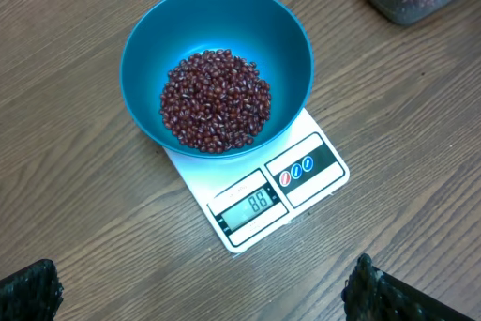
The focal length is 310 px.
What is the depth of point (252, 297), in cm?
31.1
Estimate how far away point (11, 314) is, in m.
0.074
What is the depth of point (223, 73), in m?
0.311
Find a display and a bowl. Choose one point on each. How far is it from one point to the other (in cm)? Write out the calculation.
Display: at (256, 203), depth: about 31.6 cm
Bowl: at (254, 27), depth: about 31.0 cm
Gap in the image plane: about 17.9 cm
Depth gap = 31.6 - 31.0 = 0.6 cm
Straight-line distance = sqrt(gap in the image plane^2 + depth gap^2) = sqrt(17.9^2 + 0.6^2) = 17.9 cm
